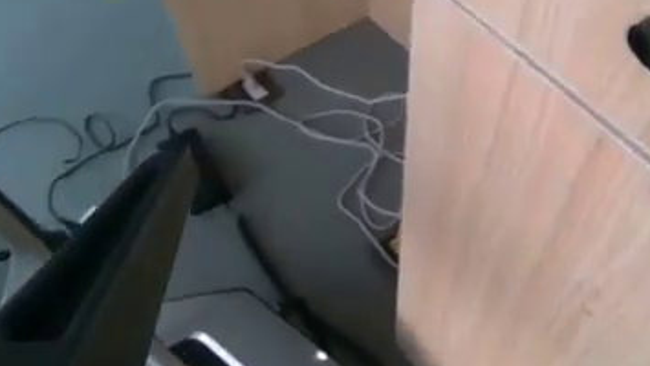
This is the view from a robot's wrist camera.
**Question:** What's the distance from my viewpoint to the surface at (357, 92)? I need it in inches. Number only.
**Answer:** 57.2

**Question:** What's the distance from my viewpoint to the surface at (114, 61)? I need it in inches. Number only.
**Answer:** 64.9

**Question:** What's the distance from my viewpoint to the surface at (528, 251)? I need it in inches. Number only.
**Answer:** 18.7

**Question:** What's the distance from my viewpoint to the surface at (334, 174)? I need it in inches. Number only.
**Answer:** 53.5

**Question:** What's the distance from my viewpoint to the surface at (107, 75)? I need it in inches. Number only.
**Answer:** 64.0

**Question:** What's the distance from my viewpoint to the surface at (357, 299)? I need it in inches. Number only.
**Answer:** 47.8

